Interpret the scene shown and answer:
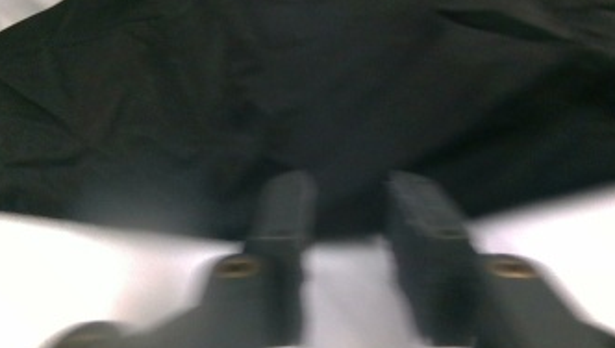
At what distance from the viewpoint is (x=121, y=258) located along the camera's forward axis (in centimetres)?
12.0

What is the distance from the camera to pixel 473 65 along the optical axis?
161 mm

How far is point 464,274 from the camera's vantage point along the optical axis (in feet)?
0.234

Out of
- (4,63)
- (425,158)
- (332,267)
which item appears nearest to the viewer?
(332,267)

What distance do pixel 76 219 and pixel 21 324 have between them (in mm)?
36

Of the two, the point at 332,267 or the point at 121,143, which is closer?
the point at 332,267

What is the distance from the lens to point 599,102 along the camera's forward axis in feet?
0.495

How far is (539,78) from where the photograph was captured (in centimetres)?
15.4

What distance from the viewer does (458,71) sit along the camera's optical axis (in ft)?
0.527

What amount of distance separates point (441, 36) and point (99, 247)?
0.153m

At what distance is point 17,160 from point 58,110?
0.026m

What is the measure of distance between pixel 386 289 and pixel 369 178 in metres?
0.039

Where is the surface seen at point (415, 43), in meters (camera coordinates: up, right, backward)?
(0.055, 0.046, -0.169)

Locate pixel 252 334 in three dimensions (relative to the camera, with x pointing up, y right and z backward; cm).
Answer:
(-2.2, -0.8, -5.6)

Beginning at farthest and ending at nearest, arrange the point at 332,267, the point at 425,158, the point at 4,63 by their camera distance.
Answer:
1. the point at 4,63
2. the point at 425,158
3. the point at 332,267

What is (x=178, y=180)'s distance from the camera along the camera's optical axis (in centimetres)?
13.7

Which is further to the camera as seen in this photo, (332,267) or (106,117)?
(106,117)

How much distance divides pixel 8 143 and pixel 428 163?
0.153 metres

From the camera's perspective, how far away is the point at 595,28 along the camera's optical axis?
0.170m

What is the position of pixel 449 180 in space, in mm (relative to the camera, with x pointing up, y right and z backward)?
(-2, 47, -133)

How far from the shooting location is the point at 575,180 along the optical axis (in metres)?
0.128

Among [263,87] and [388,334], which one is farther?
[263,87]
